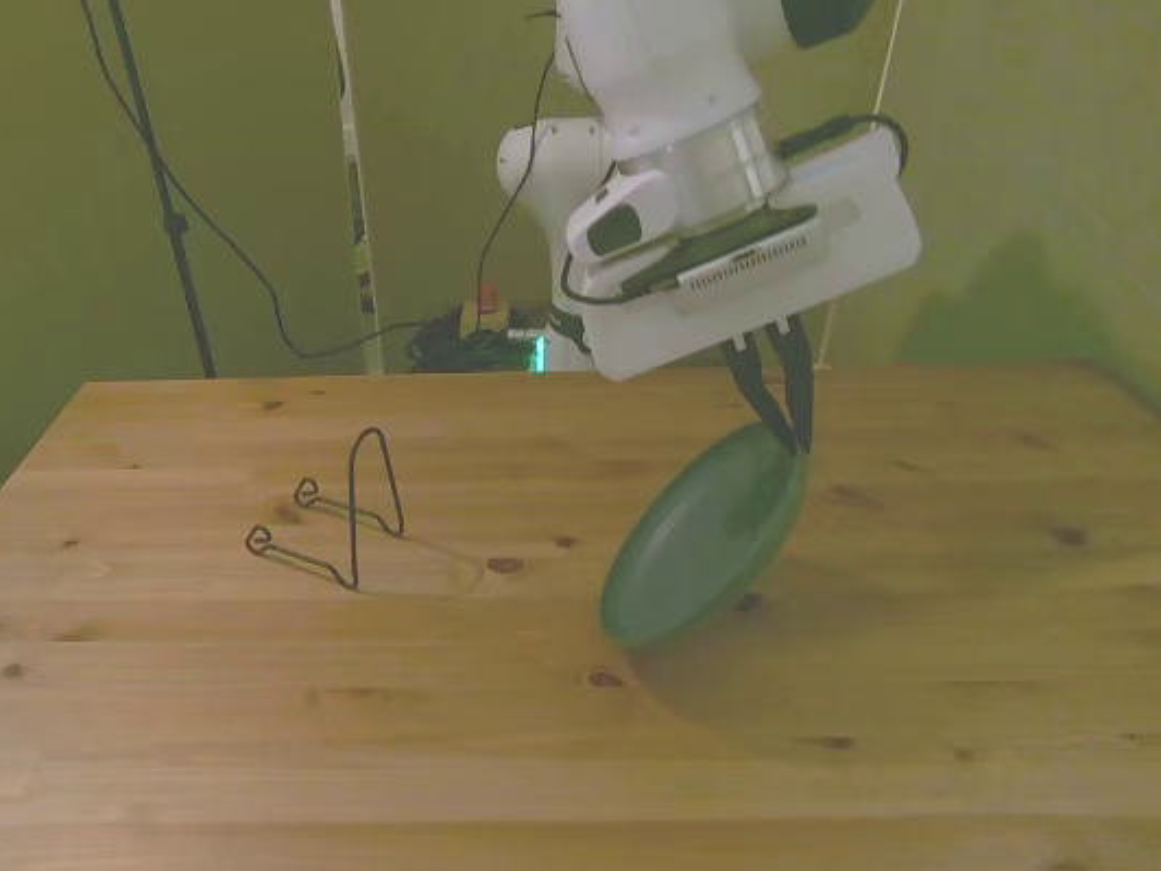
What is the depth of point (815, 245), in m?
0.489
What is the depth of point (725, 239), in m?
0.478
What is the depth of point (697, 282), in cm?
50.7
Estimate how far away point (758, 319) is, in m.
0.511
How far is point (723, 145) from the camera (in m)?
0.447
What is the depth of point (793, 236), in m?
0.490
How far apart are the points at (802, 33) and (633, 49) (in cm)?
12.9
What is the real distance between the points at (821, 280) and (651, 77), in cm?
15.8
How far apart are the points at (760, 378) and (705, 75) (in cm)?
18.8
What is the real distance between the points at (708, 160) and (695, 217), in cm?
3.1
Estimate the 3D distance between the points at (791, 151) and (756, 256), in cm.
6.0
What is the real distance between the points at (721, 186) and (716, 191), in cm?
0.3
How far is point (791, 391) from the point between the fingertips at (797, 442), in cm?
4.4
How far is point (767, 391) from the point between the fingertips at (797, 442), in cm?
5.0
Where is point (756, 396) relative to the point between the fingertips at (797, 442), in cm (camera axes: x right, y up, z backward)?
-3.5, 2.9, 2.3
